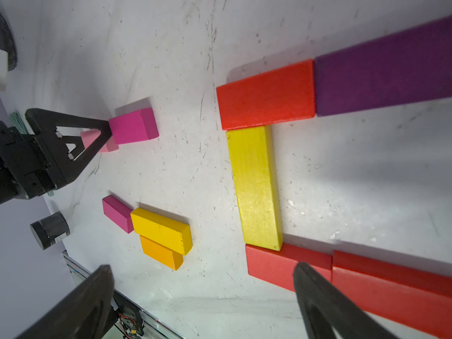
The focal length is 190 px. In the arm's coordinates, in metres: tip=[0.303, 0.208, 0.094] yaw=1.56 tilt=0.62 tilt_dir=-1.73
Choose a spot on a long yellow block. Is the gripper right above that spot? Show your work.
Long yellow block: pixel (255, 187)
Spot straight below the gripper: (252, 209)
Gap right in the picture ~ 0.000 m
Gap up in the picture ~ 0.018 m
Picture right, in the arm's axes = (cos(yaw), sin(yaw)) = (cos(1.56), sin(1.56)) = (0.011, 1.000)
Picture up, in the arm's axes = (-sin(yaw), cos(yaw)) = (-1.000, 0.011)
Move = gap right * picture right + gap up * picture up = 0.000 * (0.011, 1.000) + 0.018 * (-1.000, 0.011) = (-0.018, 0.000) m
Goal = tip + move = (0.303, 0.208) + (-0.018, 0.000) = (0.285, 0.208) m
Distance to move = sqrt((-0.018)**2 + 0.000**2) = 0.018 m
Lined up (within 0.02 m)? 0.018 < 0.02, so yes
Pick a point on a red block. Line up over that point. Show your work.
Red block: pixel (267, 94)
Spot straight below the gripper: (252, 209)
Gap right in the picture ~ 0.001 m
Gap up in the picture ~ 0.078 m
Picture right, in the arm's axes = (cos(yaw), sin(yaw)) = (cos(1.56), sin(1.56)) = (0.011, 1.000)
Picture up, in the arm's axes = (-sin(yaw), cos(yaw)) = (-1.000, 0.011)
Move = gap right * picture right + gap up * picture up = 0.001 * (0.011, 1.000) + 0.078 * (-1.000, 0.011) = (-0.078, 0.002) m
Goal = tip + move = (0.303, 0.208) + (-0.078, 0.002) = (0.225, 0.210) m
Distance to move = sqrt((-0.078)**2 + 0.002**2) = 0.078 m
Lined up to begin with (within 0.02 m)? 0.078 >= 0.02, so no
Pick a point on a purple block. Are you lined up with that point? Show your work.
Purple block: pixel (393, 63)
Spot straight below the gripper: (252, 209)
Gap right in the picture ~ 0.055 m
Gap up in the picture ~ 0.092 m
Picture right, in the arm's axes = (cos(yaw), sin(yaw)) = (cos(1.56), sin(1.56)) = (0.011, 1.000)
Picture up, in the arm's axes = (-sin(yaw), cos(yaw)) = (-1.000, 0.011)
Move = gap right * picture right + gap up * picture up = 0.055 * (0.011, 1.000) + 0.092 * (-1.000, 0.011) = (-0.091, 0.056) m
Goal = tip + move = (0.303, 0.208) + (-0.091, 0.056) = (0.212, 0.264) m
Distance to move = sqrt((-0.091)**2 + 0.056**2) = 0.107 m
Lined up (within 0.02 m)? 0.107 >= 0.02, so no
